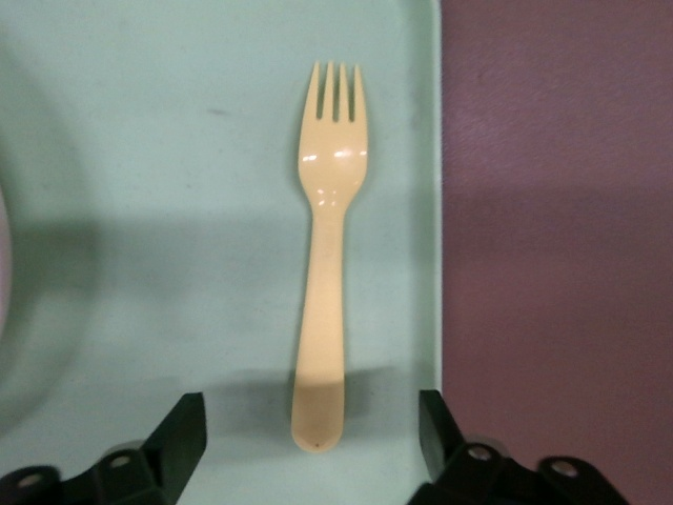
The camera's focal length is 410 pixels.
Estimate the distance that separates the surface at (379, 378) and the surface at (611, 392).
The segment joining the surface at (379, 378) and the surface at (611, 392) has a length of 4.5 inches.
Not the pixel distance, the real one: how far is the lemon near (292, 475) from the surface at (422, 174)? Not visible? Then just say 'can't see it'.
can't see it
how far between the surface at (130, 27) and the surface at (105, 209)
The surface at (130, 27) and the surface at (105, 209) are 2.6 inches apart.
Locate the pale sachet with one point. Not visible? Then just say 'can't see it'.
can't see it
